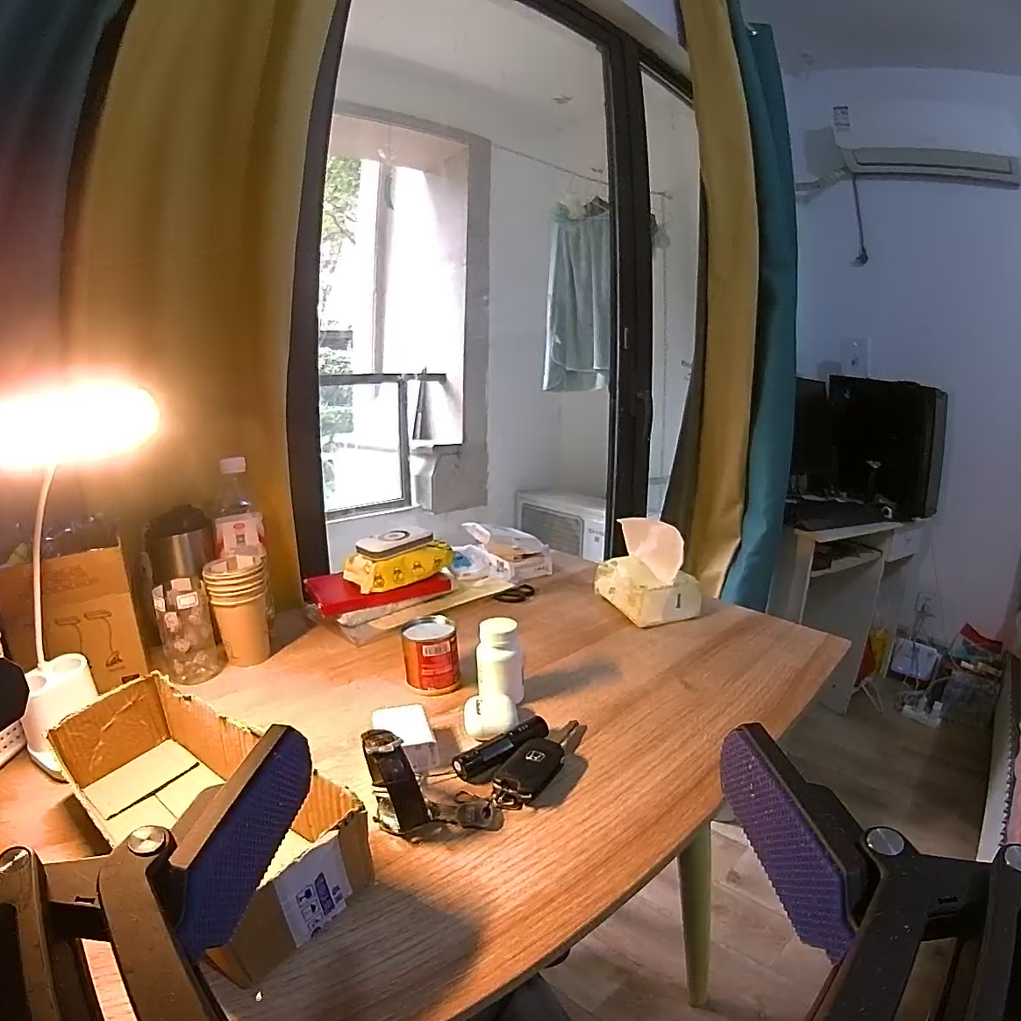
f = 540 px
<question>Compared to 2.2 cm, is the red can located at (427,639) wider? (yes/no)</question>
<answer>Yes</answer>
<question>what length is the red can located at (427,639)
Reply in plain English.</question>
<answer>close to 7.6 cm</answer>
<question>Of the car key located at (530,769) and the red can located at (427,639), which has the smaller depth? Reply in plain English.</question>
<answer>Closer: the car key</answer>
<question>what's the real distance the car key located at (530,769) to the red can located at (427,639)
Reply in plain English.</question>
<answer>Around 17.2 cm, point to point.</answer>
